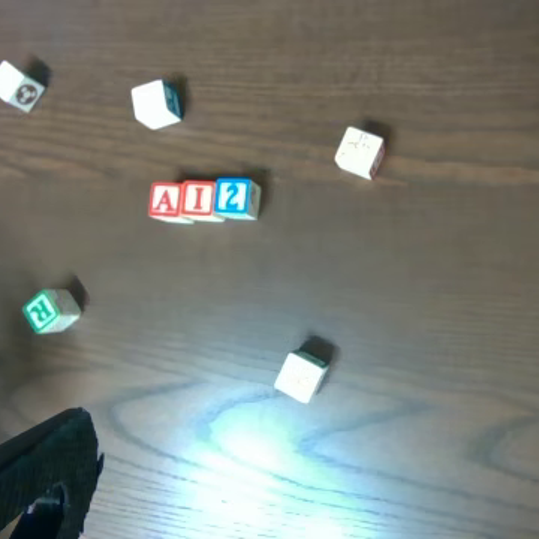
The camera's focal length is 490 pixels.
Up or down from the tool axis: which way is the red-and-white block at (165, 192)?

You'd move down.

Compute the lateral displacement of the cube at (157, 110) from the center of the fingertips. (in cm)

It's 14.9 cm to the left.

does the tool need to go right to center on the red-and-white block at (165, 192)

no

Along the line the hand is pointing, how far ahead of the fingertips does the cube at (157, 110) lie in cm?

Looks like 37.1 cm.

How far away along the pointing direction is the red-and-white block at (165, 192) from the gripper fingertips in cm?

33.4 cm in the pointing direction.

